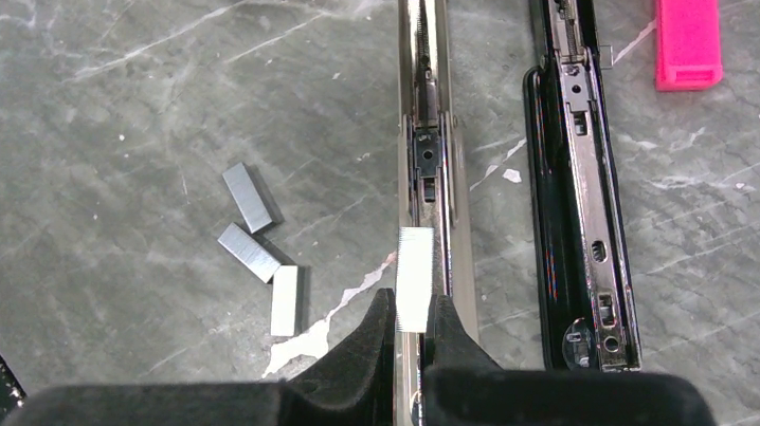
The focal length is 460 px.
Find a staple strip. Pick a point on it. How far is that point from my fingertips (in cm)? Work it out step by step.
Where the fingertips would meet: at (421, 306), depth ≈ 14.9 cm
Staple strip: at (414, 281), depth ≈ 14.8 cm
Forward = object depth - fingertip depth = 14.8 - 14.9 = -0.1 cm
Right of the fingertips ≈ -0.2 cm
Down from the fingertips ≈ -0.8 cm
Total distance = sqrt(forward^2 + right^2 + down^2) = sqrt((-0.1)^2 + (-0.2)^2 + (-0.8)^2) = 0.8 cm
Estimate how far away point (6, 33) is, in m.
0.260
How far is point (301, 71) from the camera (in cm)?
24.0
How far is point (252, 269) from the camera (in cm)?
22.0
